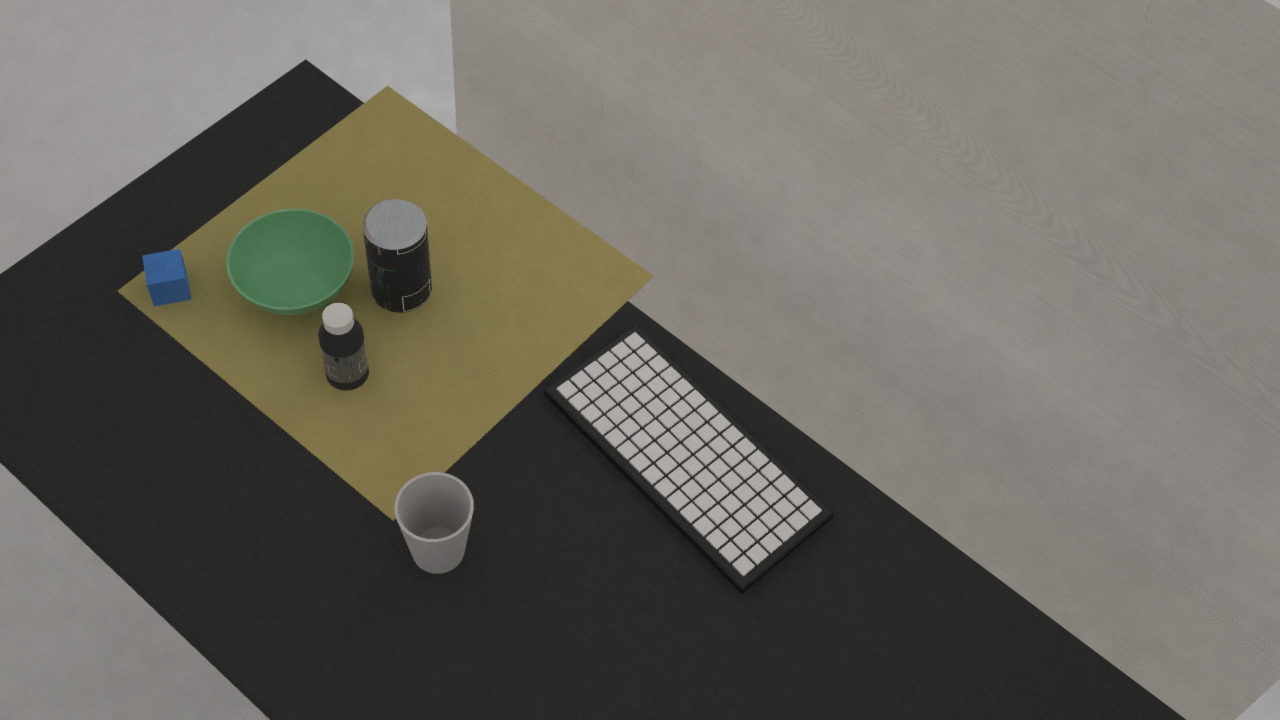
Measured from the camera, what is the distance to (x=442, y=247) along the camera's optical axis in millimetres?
1757

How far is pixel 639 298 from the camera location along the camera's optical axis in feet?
7.392

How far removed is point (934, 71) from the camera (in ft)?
5.104

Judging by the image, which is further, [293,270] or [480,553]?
[293,270]

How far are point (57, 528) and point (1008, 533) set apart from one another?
1.433 m

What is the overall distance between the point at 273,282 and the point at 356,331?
176 millimetres

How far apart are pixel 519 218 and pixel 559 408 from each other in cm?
25.8

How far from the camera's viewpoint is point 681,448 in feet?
5.309

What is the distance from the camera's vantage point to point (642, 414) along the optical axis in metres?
1.637

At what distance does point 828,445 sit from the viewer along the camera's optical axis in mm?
2155

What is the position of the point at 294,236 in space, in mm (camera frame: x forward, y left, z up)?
(1728, 380, 136)

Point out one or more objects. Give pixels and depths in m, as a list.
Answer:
- bottle [343,348]: 1.585 m
- bowl [290,261]: 1.728 m

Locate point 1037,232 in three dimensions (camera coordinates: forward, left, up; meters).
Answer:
(1.602, -0.405, 0.130)

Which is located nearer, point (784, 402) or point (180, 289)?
point (180, 289)

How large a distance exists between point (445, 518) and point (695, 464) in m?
0.260

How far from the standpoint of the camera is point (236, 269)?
66.29 inches

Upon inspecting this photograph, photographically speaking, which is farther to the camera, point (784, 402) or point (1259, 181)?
point (784, 402)

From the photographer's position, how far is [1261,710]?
2.390 meters
